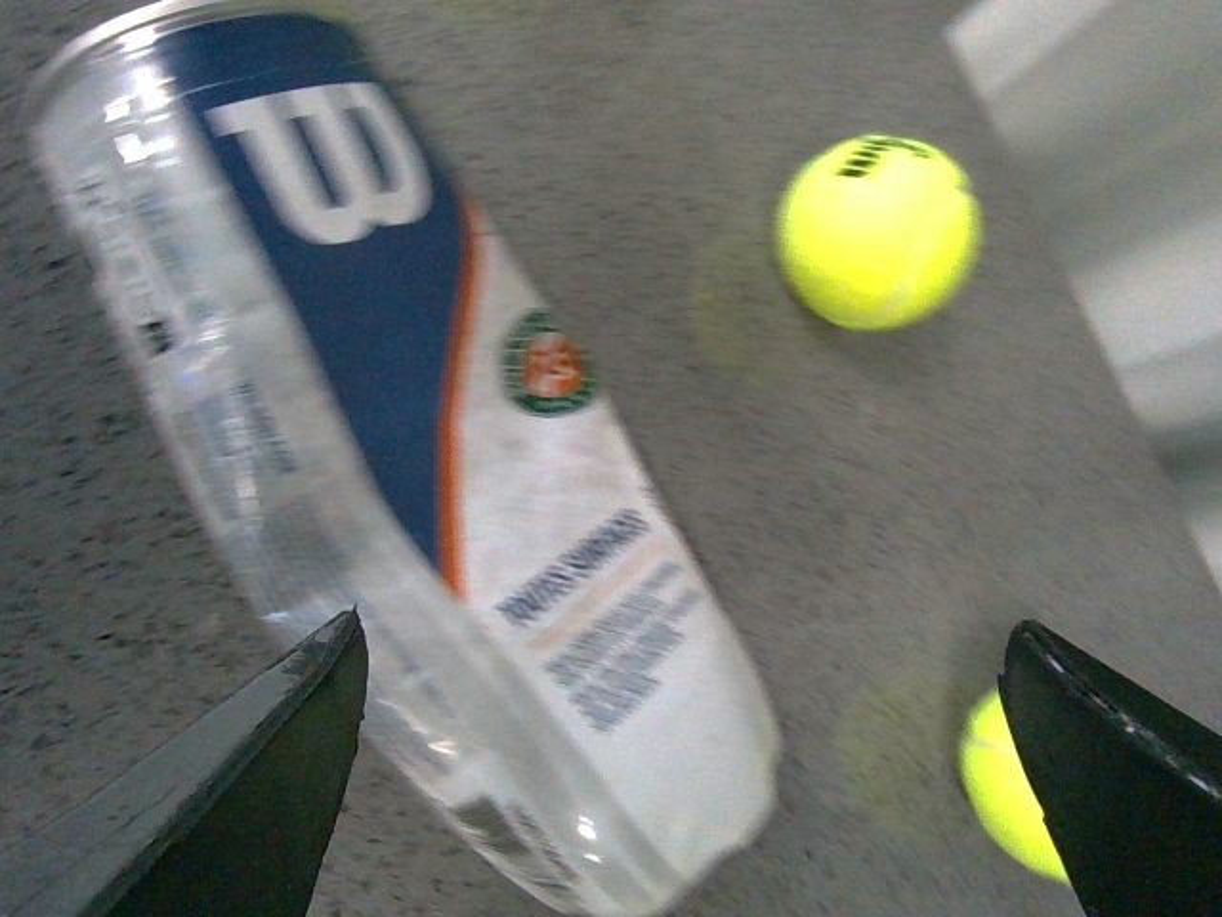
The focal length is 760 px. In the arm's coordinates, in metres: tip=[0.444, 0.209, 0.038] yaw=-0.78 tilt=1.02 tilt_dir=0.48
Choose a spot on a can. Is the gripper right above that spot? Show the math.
Can: at (396, 444)
Spot straight below the gripper: (480, 700)
Error right in the picture ≈ -0.027 m
Error up in the picture ≈ 0.051 m
Picture right, in the arm's axes = (cos(yaw), sin(yaw)) = (cos(-0.78), sin(-0.78)) = (0.711, -0.703)
Picture up, in the arm's axes = (-sin(yaw), cos(yaw)) = (0.703, 0.711)
Move = error right * picture right + error up * picture up = -0.027 * (0.711, -0.703) + 0.051 * (0.703, 0.711) = (0.017, 0.055) m
New position = tip + move = (0.444, 0.209) + (0.017, 0.055) = (0.461, 0.264) m
Distance to move = sqrt(0.017^2 + 0.055^2) = 0.058 m
Lined up (within 0.02 m)? 0.058 >= 0.02, so no
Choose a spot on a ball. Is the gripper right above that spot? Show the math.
Ball: at (881, 214)
Spot straight below the gripper: (480, 700)
Error right in the picture ≈ 0.119 m
Error up in the picture ≈ 0.164 m
Picture right, in the arm's axes = (cos(yaw), sin(yaw)) = (cos(-0.78), sin(-0.78)) = (0.711, -0.703)
Picture up, in the arm's axes = (-sin(yaw), cos(yaw)) = (0.703, 0.711)
Move = error right * picture right + error up * picture up = 0.119 * (0.711, -0.703) + 0.164 * (0.703, 0.711) = (0.200, 0.033) m
New position = tip + move = (0.444, 0.209) + (0.200, 0.033) = (0.644, 0.242) m
Distance to move = sqrt(0.200^2 + 0.033^2) = 0.203 m
Lined up (within 0.02 m)? 0.203 >= 0.02, so no
